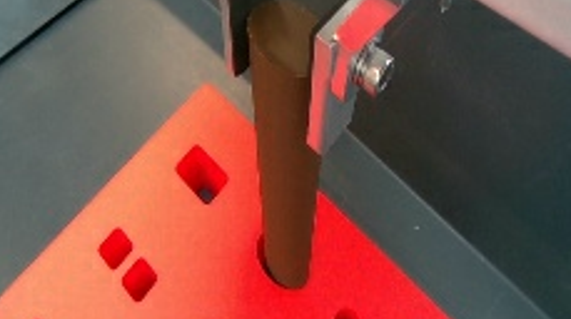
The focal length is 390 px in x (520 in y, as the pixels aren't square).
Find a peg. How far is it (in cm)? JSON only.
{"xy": [285, 150], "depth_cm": 16.0}
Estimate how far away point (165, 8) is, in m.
0.423
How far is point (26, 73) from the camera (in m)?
0.383
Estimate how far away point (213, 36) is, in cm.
40.8
